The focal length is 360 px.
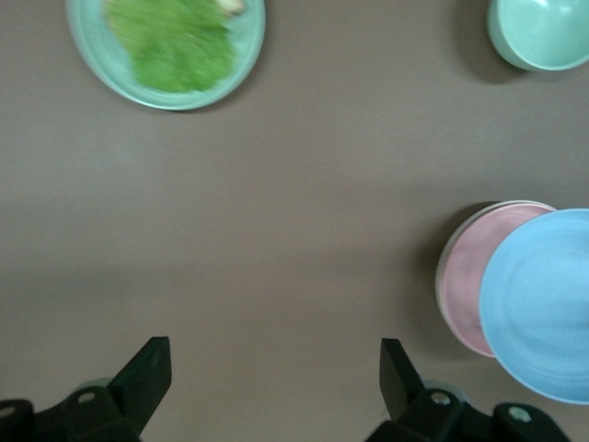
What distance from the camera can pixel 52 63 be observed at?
400 millimetres

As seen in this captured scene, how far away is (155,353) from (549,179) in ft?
1.71

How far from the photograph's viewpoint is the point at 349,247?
1.502 ft

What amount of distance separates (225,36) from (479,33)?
1.003 feet

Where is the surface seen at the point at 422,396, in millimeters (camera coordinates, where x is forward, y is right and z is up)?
(106, 38, -51)

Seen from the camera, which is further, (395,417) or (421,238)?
(421,238)

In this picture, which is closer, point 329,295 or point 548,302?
point 548,302

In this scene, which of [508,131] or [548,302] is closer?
[548,302]

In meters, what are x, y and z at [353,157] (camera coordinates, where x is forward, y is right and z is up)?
(0.442, 0.070, 0.083)

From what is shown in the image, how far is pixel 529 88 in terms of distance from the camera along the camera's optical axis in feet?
1.47

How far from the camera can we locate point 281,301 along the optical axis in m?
0.46

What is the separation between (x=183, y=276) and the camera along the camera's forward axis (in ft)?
1.46

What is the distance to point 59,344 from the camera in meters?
0.45

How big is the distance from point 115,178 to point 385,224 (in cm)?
33.6

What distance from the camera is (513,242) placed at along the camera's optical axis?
36.1cm

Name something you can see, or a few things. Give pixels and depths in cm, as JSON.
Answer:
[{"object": "pink plate", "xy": [465, 286], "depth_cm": 44.7}]

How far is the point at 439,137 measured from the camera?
0.45 m

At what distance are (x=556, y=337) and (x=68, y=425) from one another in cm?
44.8
